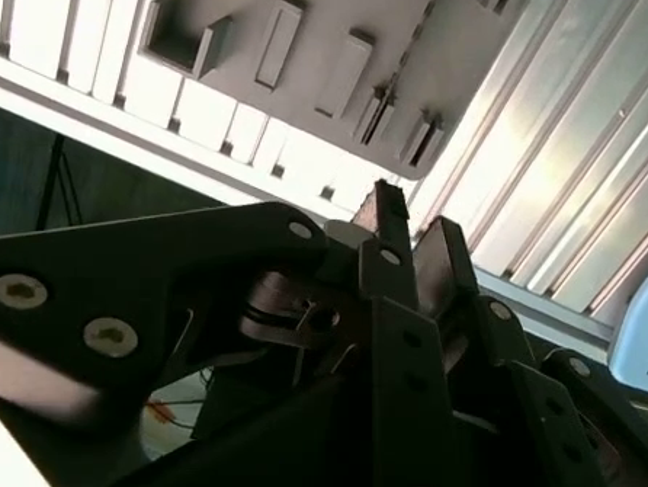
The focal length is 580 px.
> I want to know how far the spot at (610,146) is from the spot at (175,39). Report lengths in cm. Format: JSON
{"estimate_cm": 30.4}
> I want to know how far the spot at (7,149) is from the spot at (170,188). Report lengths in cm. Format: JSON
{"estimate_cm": 38.9}
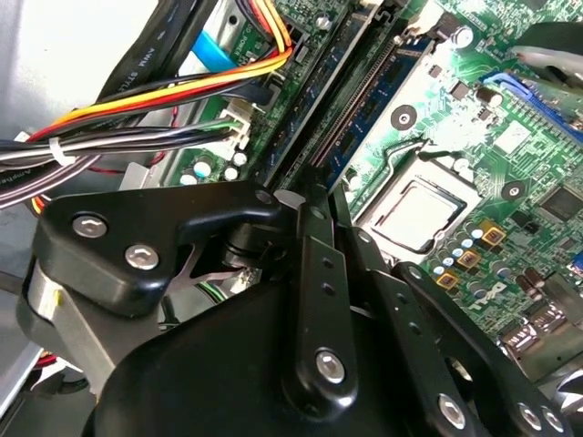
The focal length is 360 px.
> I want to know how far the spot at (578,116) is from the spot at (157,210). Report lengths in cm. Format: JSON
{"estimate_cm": 15.0}
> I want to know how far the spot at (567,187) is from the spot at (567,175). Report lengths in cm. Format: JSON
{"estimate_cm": 0.7}
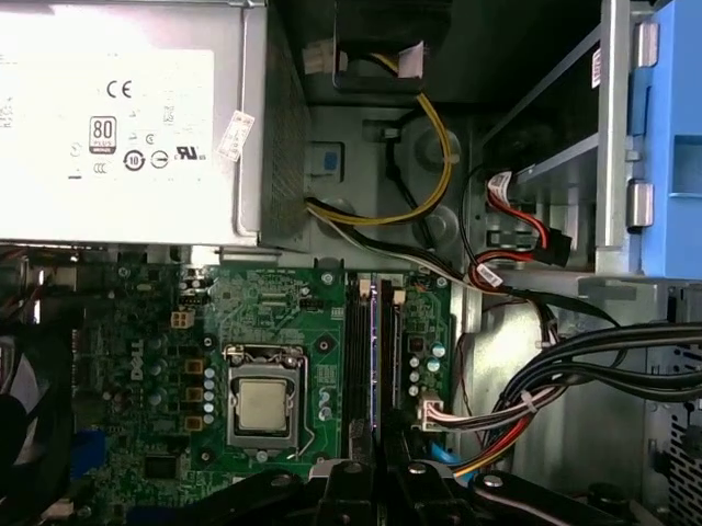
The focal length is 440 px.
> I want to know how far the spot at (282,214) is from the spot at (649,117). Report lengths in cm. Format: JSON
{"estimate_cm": 13.1}
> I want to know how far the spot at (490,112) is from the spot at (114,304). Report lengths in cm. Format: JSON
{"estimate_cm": 27.3}
